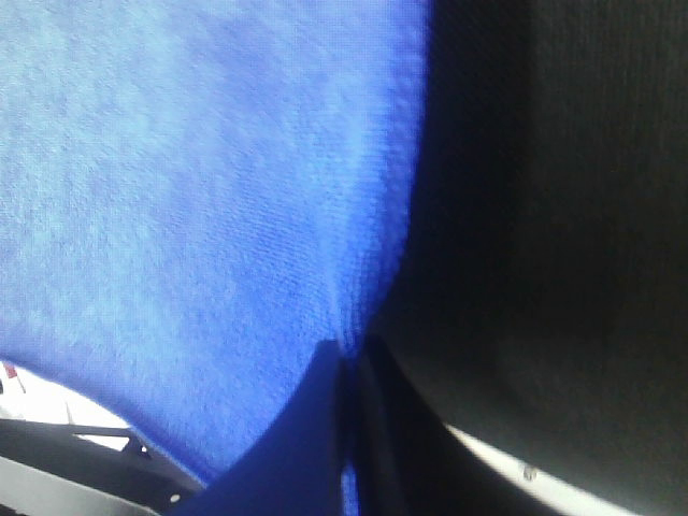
> Looking at this photo, what's the depth of the spot at (542, 474), in cm? Return JSON.
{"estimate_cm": 16.1}
> Is distance camera to the spot at (556, 231) smaller than 6 centimetres? Return JSON.
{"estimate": false}
> Distance of the spot at (455, 101) from camera < 6 centimetres? Return JSON.
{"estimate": false}
> How far is the spot at (581, 183) from me, looking through this camera, in cm? Return JSON.
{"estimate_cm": 12.5}
> Tell me if the spot at (614, 212) is beyond 26 centimetres from the camera. Return JSON.
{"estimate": false}
> If I'm looking through this camera, how far away is the spot at (672, 391), in cm? Return JSON.
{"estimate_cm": 13.1}
> I'd like the distance from the camera to the spot at (510, 105). [cm] Return JSON.
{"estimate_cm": 12.7}
